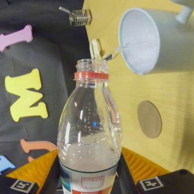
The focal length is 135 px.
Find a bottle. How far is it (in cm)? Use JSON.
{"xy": [89, 135], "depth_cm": 10.0}
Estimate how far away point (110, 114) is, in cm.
10.6
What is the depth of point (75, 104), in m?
0.11
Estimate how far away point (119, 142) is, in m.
0.11
